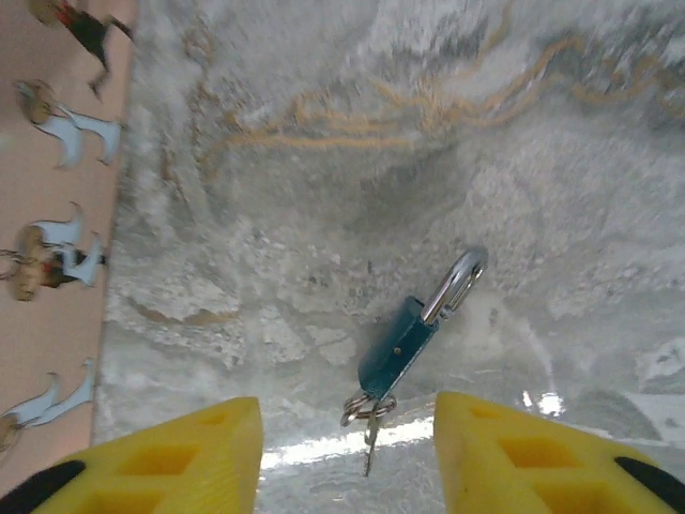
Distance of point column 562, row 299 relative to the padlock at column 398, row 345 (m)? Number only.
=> 0.051
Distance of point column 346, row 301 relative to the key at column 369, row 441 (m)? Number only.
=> 0.048
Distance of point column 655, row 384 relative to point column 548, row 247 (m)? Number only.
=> 0.052
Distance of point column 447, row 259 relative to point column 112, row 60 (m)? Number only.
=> 0.118
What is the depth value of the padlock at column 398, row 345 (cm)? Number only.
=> 11.9
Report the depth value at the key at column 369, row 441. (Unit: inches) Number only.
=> 5.4
